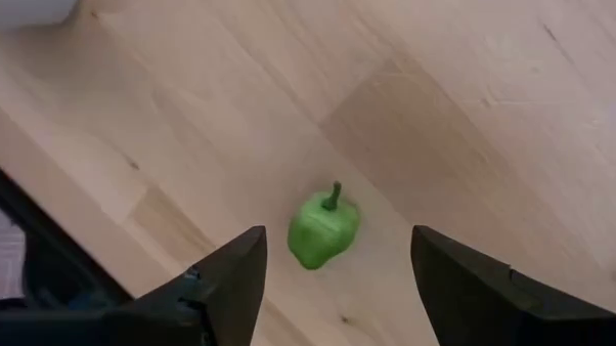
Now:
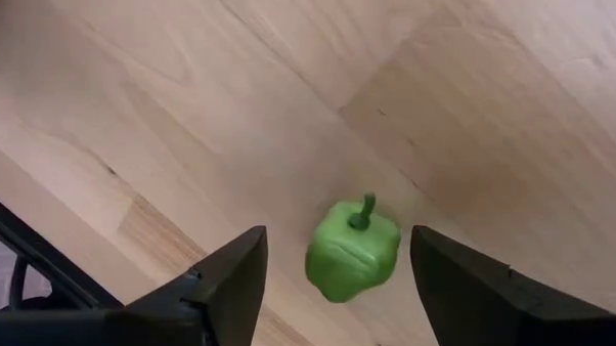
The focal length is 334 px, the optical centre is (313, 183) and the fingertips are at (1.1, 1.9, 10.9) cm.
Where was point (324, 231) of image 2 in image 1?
[302, 209]
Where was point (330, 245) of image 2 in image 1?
[307, 219]
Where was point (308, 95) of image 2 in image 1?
[297, 113]
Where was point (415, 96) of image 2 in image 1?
[372, 118]
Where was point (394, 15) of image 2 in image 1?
[358, 63]
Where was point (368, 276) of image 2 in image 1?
[335, 244]
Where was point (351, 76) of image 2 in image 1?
[328, 101]
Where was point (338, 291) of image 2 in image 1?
[311, 258]
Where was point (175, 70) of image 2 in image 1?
[199, 87]
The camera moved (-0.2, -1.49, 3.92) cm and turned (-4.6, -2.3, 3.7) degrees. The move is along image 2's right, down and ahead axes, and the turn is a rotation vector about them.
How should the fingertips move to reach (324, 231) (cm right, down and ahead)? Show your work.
Same point in image 1: (302, 209)
Lens distortion: small
Without the rotation = (302, 209) rotated by (4.6, 2.3, -3.7) degrees = (316, 182)
Disparity in y = 182 - 231 = -49 px
Pixels from centre = 182 - 183 = -1 px
Depth = (focal length × move down - pixels from centre × move ahead) / disparity = (334 × (-1.49) - (-1) × 3.92) / (-49) = (-497.66 - (-3.92)) / (-49) = -493.74 / (-49) = 10.1 cm
Right of the camera = (x - centre x) × depth / focal length = (324 - 313) × 10.1 / 334 = 0.3 cm
Down from the camera = (y - centre y) × depth / focal length = (231 - 183) × 10.1 / 334 = 1.5 cm
From the fingertips = (right, down, depth) - fingertips = (0.3, 1.5, 10.1) - (1.1, 1.9, 10.9) = (-0.8, -0.4, -0.8) cm
Between the fingers? yes
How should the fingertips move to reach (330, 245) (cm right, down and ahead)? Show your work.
Same point in image 1: (307, 219)
Lens distortion: small
Without the rotation = (307, 219) rotated by (4.6, 2.3, -3.7) degrees = (322, 192)
Disparity in y = 192 - 245 = -53 px
Pixels from centre = 192 - 183 = 9 px
Depth = (focal length × move down - pixels from centre × move ahead) / disparity = (334 × (-1.49) - 9 × 3.92) / (-53) = (-497.66 - 35.28) / (-53) = -532.94 / (-53) = 10.1 cm
Right of the camera = (x - centre x) × depth / focal length = (330 - 313) × 10.1 / 334 = 0.5 cm
Down from the camera = (y - centre y) × depth / focal length = (245 - 183) × 10.1 / 334 = 1.9 cm
From the fingertips = (right, down, depth) - fingertips = (0.5, 1.9, 10.1) - (1.1, 1.9, 10.9) = (-0.6, 0.0, -0.8) cm
Between the fingers? yes
